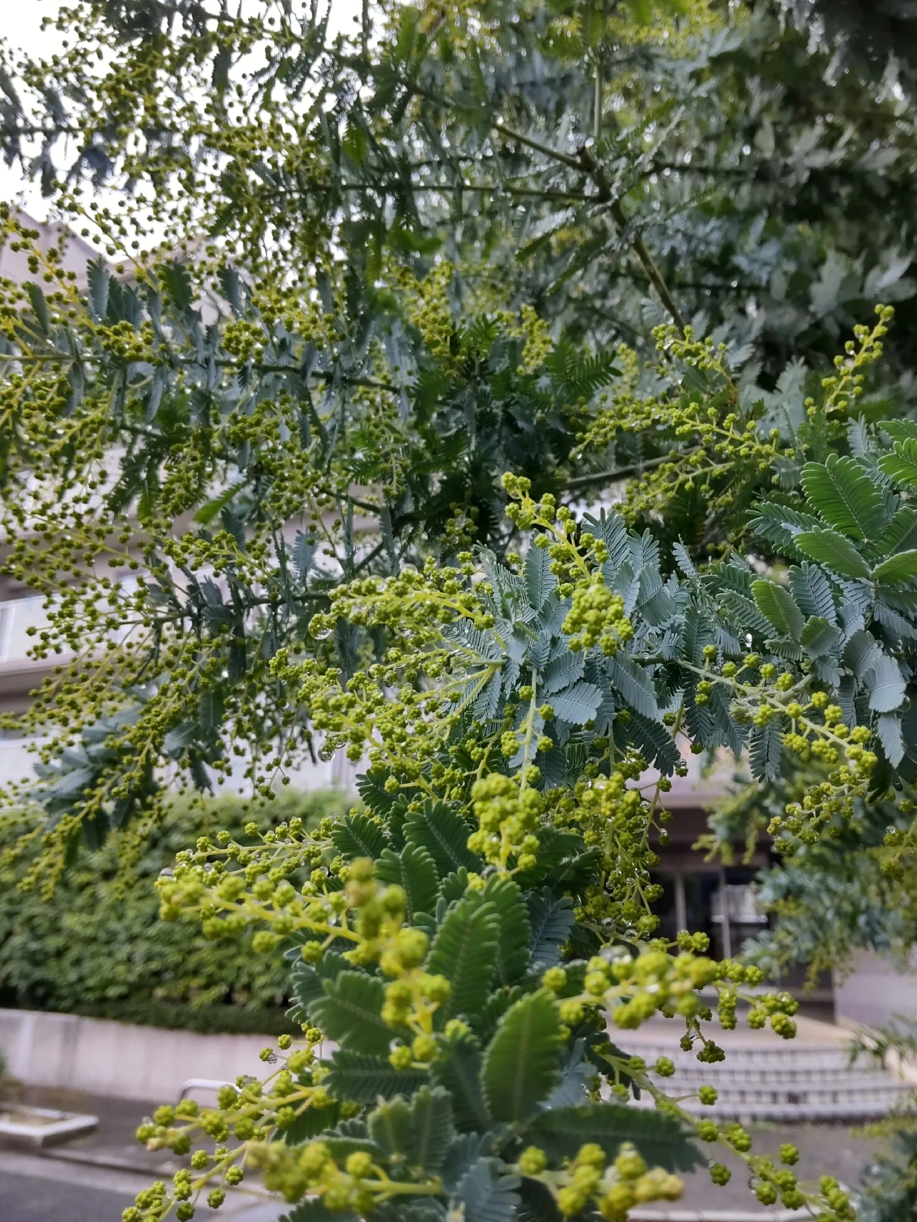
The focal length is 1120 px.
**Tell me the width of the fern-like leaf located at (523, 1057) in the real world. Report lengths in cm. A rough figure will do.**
1cm

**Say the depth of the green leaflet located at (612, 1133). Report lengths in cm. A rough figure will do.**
17cm

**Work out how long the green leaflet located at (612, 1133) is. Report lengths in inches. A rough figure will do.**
1in

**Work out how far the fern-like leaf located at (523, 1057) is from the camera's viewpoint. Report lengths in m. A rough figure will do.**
0.17m

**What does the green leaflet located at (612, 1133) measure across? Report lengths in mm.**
8mm

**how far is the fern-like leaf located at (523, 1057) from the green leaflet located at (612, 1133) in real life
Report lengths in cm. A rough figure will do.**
2cm

